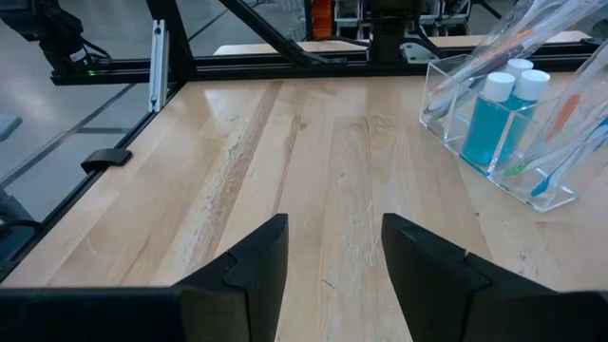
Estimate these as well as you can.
what sideways move puts the gripper in line with the toothbrush at (554, 177)? 206 millimeters to the right.
Checking: how far is the toothbrush at (554, 177) from my camera right now? 264 millimeters.
